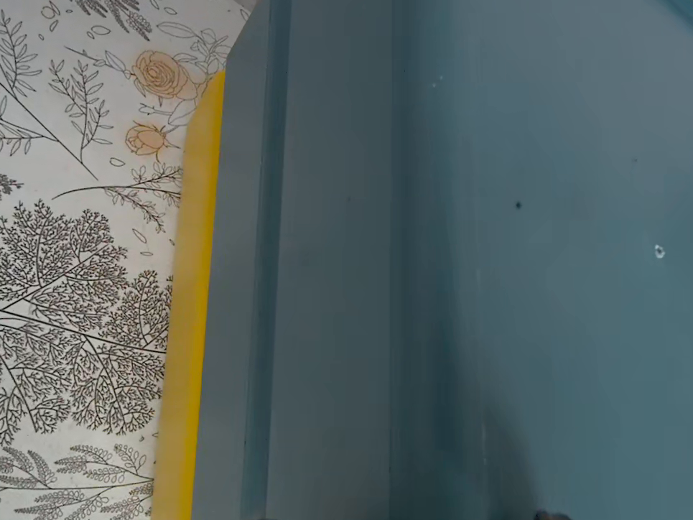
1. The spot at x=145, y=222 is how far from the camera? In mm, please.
277 mm.
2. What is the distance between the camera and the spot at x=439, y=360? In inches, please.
3.2 in.
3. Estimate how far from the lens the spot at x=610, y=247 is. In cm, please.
12.9 cm.
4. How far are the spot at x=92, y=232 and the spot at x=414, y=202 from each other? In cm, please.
22.4 cm.
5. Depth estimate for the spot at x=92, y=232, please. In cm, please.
26.3 cm.
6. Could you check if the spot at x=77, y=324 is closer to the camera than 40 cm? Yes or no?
Yes.
